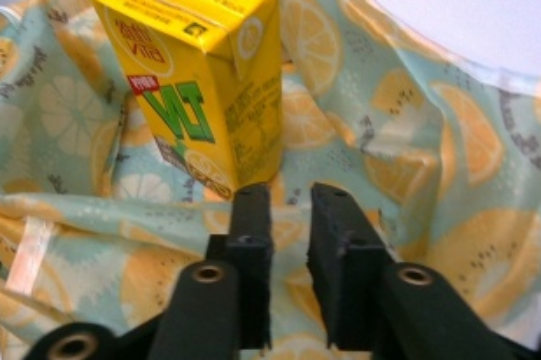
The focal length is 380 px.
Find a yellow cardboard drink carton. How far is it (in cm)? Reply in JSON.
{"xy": [191, 25], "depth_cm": 13.1}
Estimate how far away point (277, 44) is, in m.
0.15
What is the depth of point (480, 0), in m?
0.29
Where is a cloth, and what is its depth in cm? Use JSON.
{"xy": [76, 219], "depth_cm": 12.5}
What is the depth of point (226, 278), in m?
0.07
